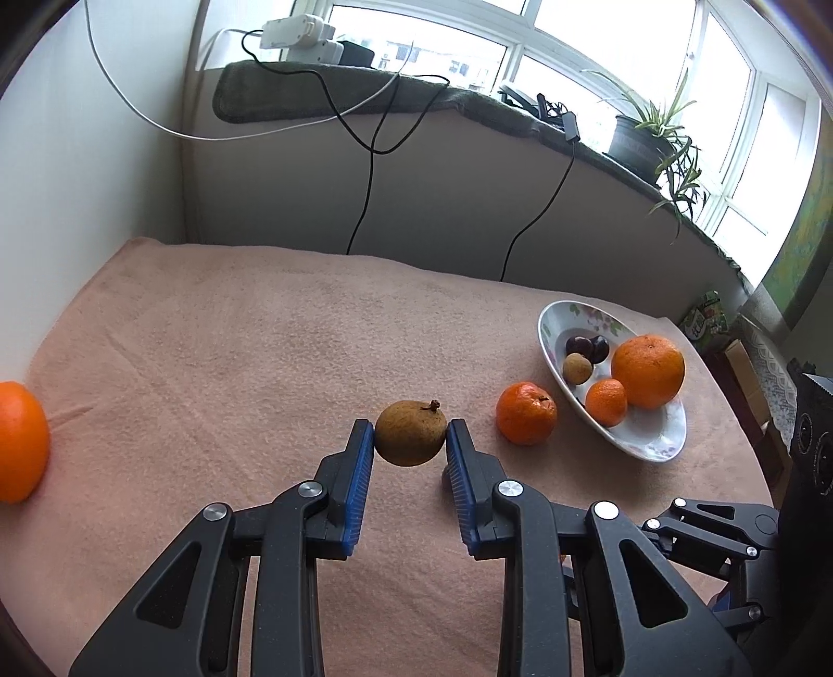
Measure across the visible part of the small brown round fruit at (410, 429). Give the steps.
Physical span ≈ 2.7 cm
Opposite edges: (410, 400), (412, 467)
Span in pixels = √((412 - 410)² + (467 - 400)²) = 67 px
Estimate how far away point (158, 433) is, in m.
0.14
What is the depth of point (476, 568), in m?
0.13
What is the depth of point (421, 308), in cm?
27.2
